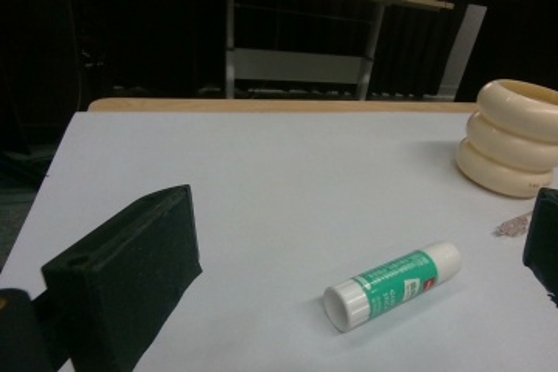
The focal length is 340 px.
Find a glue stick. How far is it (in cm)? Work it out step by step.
Position in the image: (392, 284)
Opposite edges: (384, 264), (401, 302)
Size in pixels = √((401 − 384)² + (302 − 264)²) = 42 px
Physical size ≈ 2.4 cm
Distance = focal length × physical size ÷ size in pixels = 340 × 2.4 ÷ 42 = 19.4 cm
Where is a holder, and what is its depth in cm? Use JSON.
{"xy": [523, 135], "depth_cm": 31.5}
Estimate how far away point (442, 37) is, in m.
2.51
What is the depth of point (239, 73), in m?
1.81
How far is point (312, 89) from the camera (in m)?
2.29
